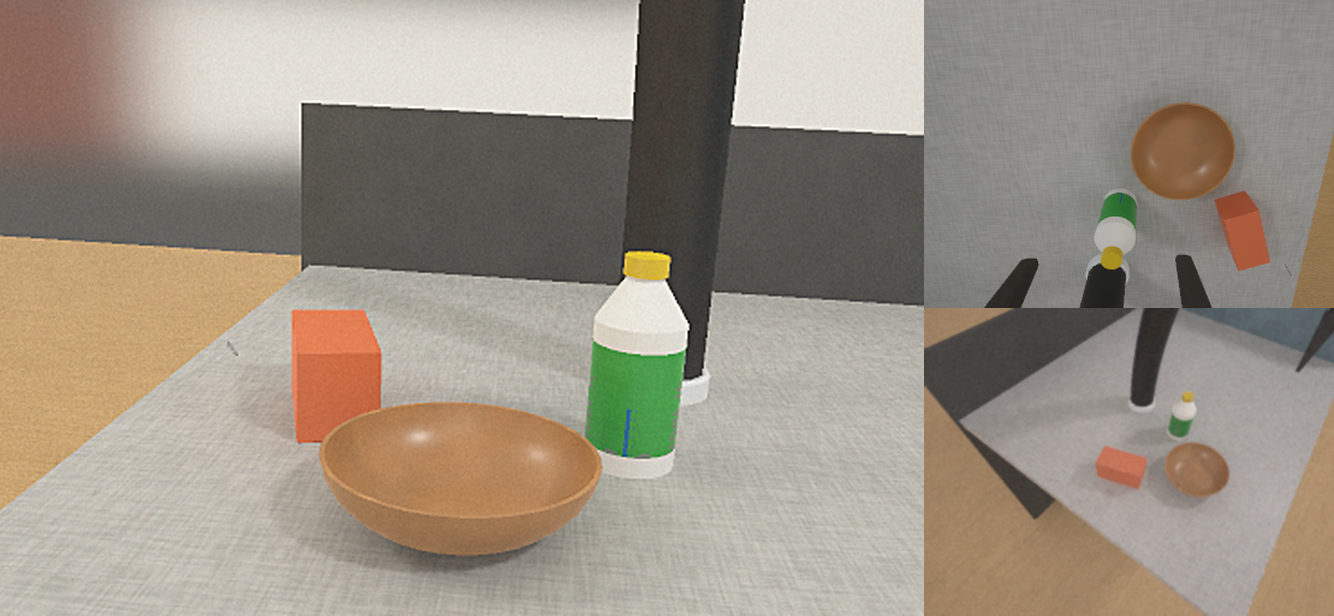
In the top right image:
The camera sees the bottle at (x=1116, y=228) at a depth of 0.391 metres.
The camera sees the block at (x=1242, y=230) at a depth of 0.431 metres.
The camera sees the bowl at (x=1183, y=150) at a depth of 0.453 metres.
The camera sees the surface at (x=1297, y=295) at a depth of 1.669 metres.
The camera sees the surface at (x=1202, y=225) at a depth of 0.512 metres.
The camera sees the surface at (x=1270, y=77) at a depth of 0.402 metres.
